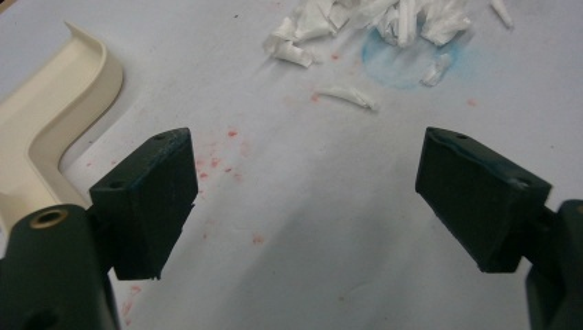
The actual distance between the surface at x=176, y=217 and the surface at x=305, y=193 is close to 0.057 m.
From where the picture was taken, the surface at x=418, y=129 is about 0.130 m away.
The surface at x=499, y=179 appears at a camera distance of 0.068 m.
A string stretched from the surface at x=25, y=182 to the surface at x=499, y=179 would measure 0.224 m.
